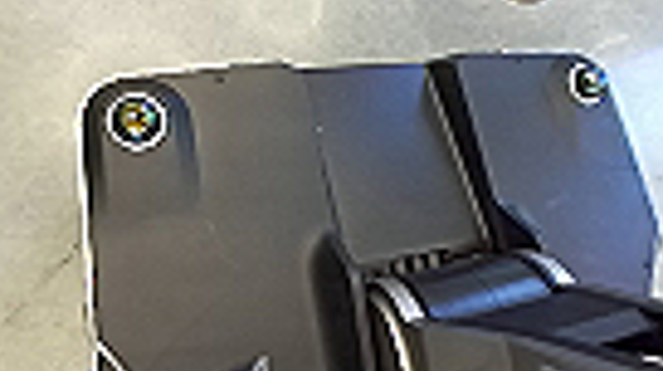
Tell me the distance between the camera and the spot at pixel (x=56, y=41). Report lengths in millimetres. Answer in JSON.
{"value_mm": 693}
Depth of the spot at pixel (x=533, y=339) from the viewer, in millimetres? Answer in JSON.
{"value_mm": 275}
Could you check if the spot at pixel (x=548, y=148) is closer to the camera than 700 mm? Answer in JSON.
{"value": true}
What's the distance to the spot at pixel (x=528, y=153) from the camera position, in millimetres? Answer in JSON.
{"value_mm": 533}
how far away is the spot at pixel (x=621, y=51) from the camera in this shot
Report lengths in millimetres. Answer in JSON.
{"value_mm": 1042}
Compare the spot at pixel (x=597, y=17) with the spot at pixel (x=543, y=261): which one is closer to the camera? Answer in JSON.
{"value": "spot at pixel (x=543, y=261)"}
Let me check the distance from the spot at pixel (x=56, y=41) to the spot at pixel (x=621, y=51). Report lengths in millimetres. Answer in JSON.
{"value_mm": 1174}
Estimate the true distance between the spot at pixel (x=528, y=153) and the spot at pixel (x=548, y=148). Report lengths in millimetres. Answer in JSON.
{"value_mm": 30}
